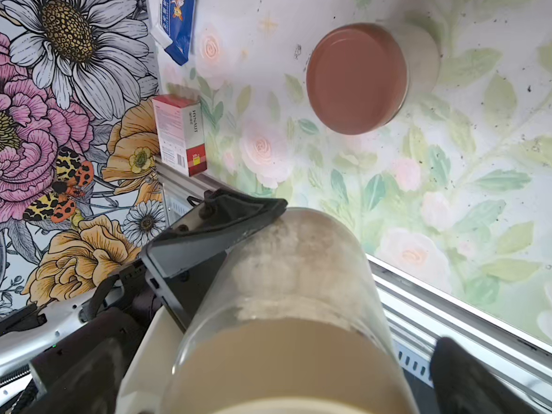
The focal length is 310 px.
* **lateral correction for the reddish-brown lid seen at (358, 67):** right
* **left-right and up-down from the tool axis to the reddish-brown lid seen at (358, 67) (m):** right: 0.06; up: 0.05
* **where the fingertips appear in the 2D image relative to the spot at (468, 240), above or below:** below
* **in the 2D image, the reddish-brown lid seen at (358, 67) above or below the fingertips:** above
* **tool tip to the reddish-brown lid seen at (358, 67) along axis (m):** 0.19
